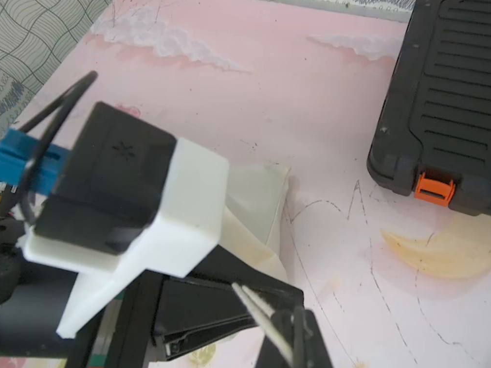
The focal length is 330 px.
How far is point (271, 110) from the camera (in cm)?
50.9
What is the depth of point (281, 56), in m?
0.555
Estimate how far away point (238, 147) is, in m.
0.494
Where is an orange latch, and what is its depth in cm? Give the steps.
Pixel: (437, 191)
Edges: (417, 184), (452, 195)
Apparent size = √((452 - 417)² + (195 - 184)²) = 37 px
Actual size ≈ 3.7 cm
Distance from the camera = focal length · actual size / apparent size = 330 · 3.7 / 37 = 33.0 cm
